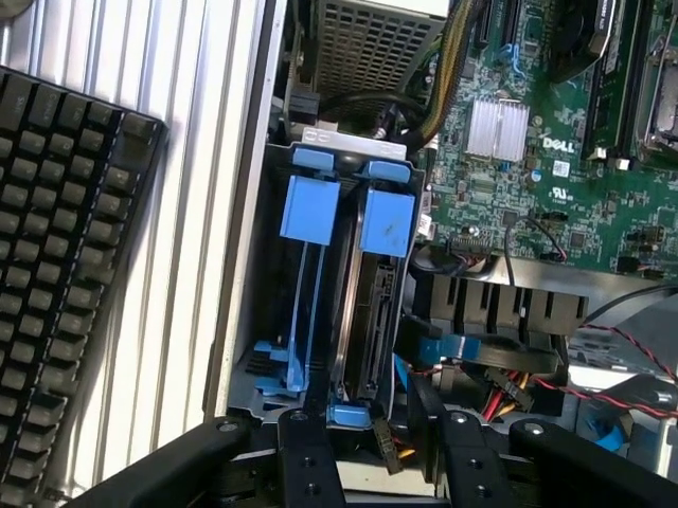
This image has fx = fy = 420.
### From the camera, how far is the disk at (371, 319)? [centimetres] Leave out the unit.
18.6

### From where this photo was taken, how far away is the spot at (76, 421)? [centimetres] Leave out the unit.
32.3

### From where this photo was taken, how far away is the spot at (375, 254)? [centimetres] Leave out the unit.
18.2

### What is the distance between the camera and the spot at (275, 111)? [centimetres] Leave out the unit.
18.3

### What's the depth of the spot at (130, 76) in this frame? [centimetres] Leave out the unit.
31.9

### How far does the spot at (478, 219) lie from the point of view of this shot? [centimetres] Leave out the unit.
32.2

